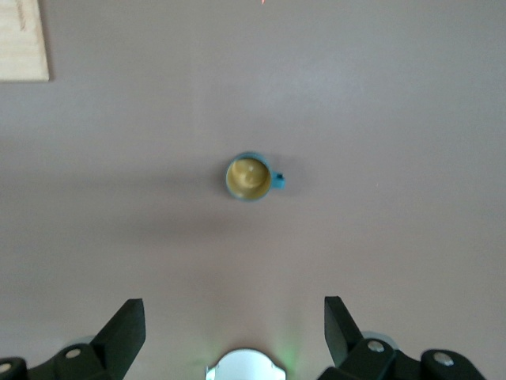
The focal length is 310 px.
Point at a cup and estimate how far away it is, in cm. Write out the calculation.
Pixel: (250, 178)
Edges: (242, 154), (262, 197)
Size in the image = √((262 - 242)² + (197 - 154)²) = 47 px
Actual size ≈ 9.5 cm
Distance = focal length × actual size / size in the image = 310 × 9.5 / 47 = 62.7 cm
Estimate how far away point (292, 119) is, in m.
0.60
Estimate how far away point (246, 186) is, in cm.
62.2
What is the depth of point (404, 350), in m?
0.70
